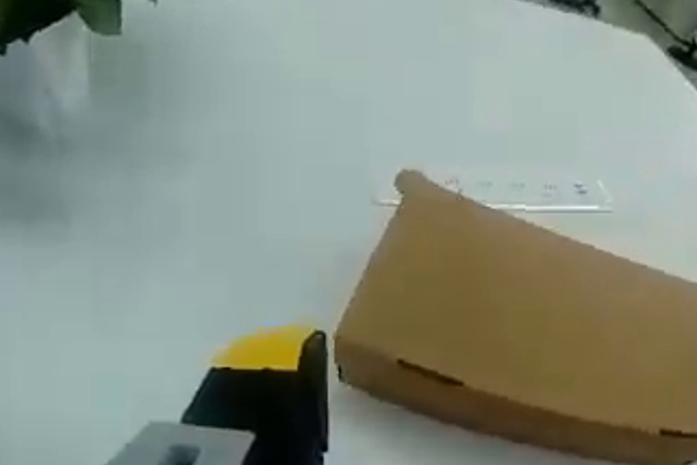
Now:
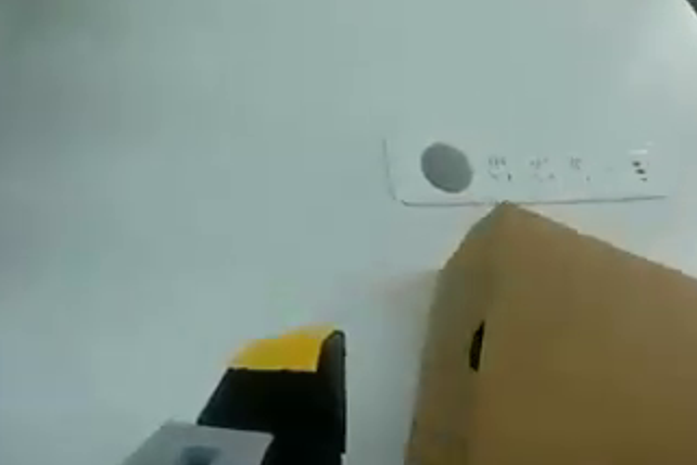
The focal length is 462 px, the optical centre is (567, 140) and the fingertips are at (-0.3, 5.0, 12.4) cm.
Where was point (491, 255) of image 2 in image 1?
[401, 227]
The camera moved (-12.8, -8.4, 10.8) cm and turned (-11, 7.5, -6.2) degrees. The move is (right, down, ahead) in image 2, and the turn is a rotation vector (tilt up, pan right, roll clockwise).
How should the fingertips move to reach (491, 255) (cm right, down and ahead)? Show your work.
Match in image 1: (401, 227)
Lens distortion: small
With the camera's turn undone = (401, 227) rotated by (11, -7.5, 6.2) degrees = (328, 117)
Parallax in x = 328 - 491 = -163 px
Pixels from centre = 328 - 567 = -239 px
Depth = (focal length × move right - pixels from centre × move ahead) / parallax = (462 × (-12.8) - (-239) × 10.8) / (-163) = (-5913.6 - (-2581.2)) / (-163) = -3332.4 / (-163) = 20.4 cm
Right of the camera = (x - centre x) × depth / focal length = (491 - 567) × 20.4 / 462 = -3.4 cm
Down from the camera = (y - centre y) × depth / focal length = (255 - 140) × 20.4 / 462 = 5.1 cm
From the fingertips = (right, down, depth) - fingertips = (-3.4, 5.1, 20.4) - (-0.3, 5.0, 12.4) = (-3.1, 0.1, 8.0) cm
Is that point where the fingertips would close? no
